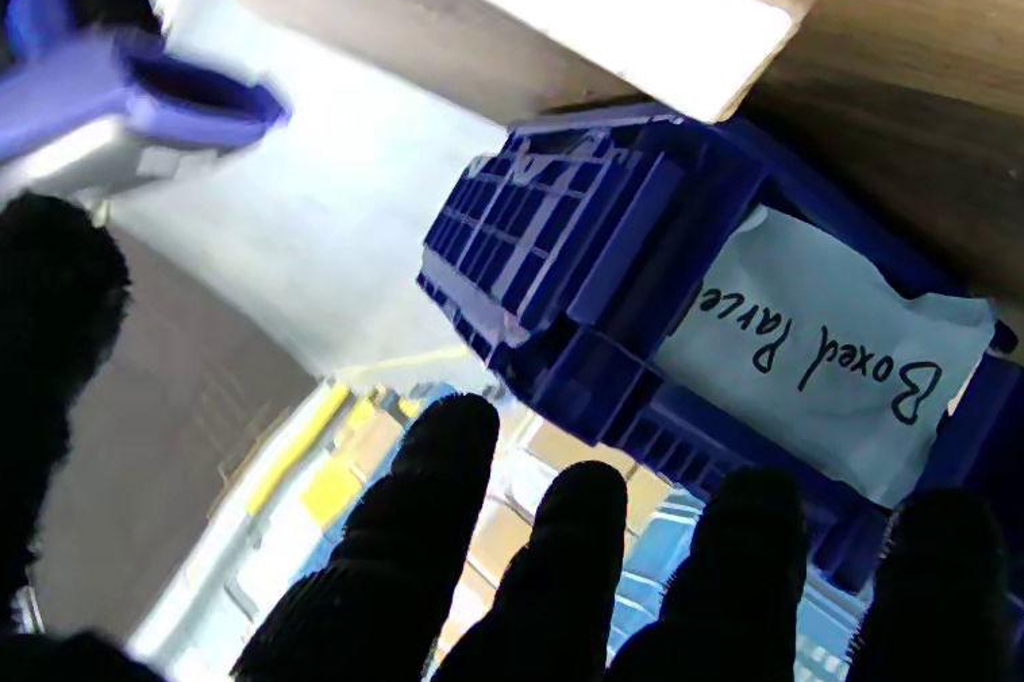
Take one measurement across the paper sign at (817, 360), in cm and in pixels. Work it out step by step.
True span ≈ 8.5 cm
Edges: (774, 439), (870, 263)
Span in the image = √((870 − 774)² + (439 − 263)²) = 200 px
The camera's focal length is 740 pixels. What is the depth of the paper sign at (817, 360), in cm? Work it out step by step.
Distance = focal length × true span ÷ span in the image = 740 × 8.5 ÷ 200 = 31.4 cm
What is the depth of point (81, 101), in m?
0.17
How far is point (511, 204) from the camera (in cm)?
39.7
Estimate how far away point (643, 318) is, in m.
0.28
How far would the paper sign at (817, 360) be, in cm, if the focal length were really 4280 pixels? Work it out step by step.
Distance = focal length × true span ÷ span in the image = 4280 × 8.5 ÷ 200 = 181.9 cm
